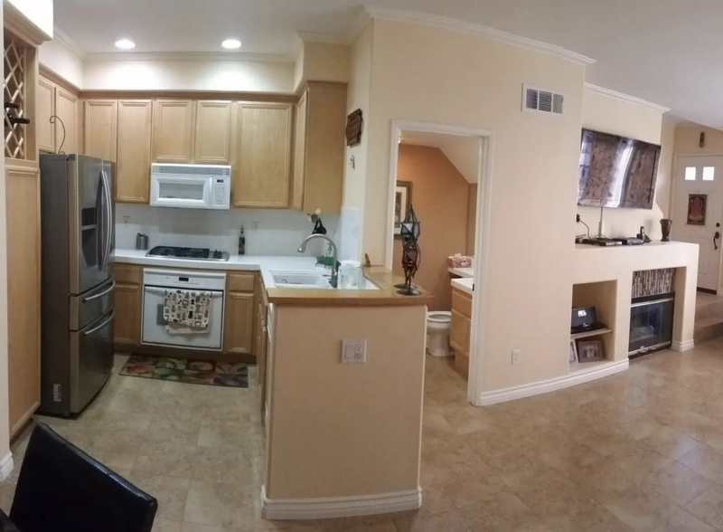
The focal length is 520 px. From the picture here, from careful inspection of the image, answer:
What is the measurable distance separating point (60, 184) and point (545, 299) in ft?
11.4

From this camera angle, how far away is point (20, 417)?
300cm

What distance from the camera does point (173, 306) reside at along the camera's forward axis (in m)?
4.36

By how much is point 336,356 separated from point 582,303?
11.4ft

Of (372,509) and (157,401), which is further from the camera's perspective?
(157,401)

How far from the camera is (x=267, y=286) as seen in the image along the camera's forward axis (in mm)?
3330

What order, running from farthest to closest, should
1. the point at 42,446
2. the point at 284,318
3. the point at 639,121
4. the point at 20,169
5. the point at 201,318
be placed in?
1. the point at 639,121
2. the point at 201,318
3. the point at 20,169
4. the point at 284,318
5. the point at 42,446

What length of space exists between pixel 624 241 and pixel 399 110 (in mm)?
2825

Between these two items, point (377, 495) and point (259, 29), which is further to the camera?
point (259, 29)

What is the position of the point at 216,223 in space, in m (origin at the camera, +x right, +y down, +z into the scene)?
(-1.42, -0.42, 5.04)

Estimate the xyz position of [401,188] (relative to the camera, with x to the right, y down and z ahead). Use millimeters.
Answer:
(448, -861, 5750)

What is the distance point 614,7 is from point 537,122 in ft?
3.17

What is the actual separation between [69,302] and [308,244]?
2260mm

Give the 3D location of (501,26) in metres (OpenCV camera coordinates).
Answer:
(0.92, -1.57, 3.39)

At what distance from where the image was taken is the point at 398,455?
2.49 metres

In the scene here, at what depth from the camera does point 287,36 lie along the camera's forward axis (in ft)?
12.8

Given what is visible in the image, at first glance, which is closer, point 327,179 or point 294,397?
point 294,397

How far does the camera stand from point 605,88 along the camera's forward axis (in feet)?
15.6

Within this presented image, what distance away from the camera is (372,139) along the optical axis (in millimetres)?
3305

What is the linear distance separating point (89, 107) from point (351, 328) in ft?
12.3

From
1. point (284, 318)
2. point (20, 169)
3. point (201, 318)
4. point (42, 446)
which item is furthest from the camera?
point (201, 318)

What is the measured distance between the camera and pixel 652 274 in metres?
5.22

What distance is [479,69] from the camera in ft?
11.6
